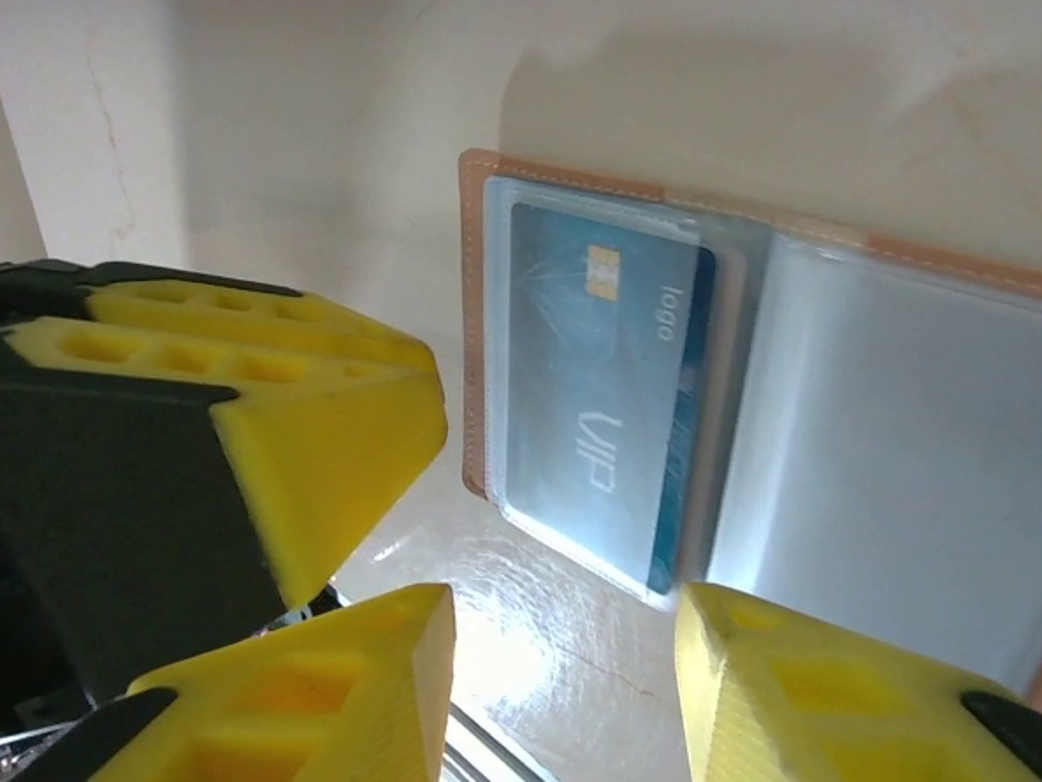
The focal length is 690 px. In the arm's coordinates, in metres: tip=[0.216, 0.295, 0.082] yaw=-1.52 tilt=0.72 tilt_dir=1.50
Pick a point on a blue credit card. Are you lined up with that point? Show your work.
Blue credit card: at (608, 299)
Going straight down, the gripper lands at: (769, 453)
Gap right in the image ~ -0.039 m
Gap up in the image ~ 0.025 m
Image right, in the arm's axes = (cos(yaw), sin(yaw)) = (cos(-1.52), sin(-1.52)) = (0.051, -0.999)
Image up, in the arm's axes = (-sin(yaw), cos(yaw)) = (0.999, 0.051)
Move = gap right * image right + gap up * image up = -0.039 * (0.051, -0.999) + 0.025 * (0.999, 0.051) = (0.023, 0.040) m
Target = tip + move = (0.216, 0.295) + (0.023, 0.040) = (0.239, 0.335) m
Length of the move = sqrt(0.023**2 + 0.040**2) = 0.046 m
Lined up (within 0.02 m)? 0.046 >= 0.02, so no
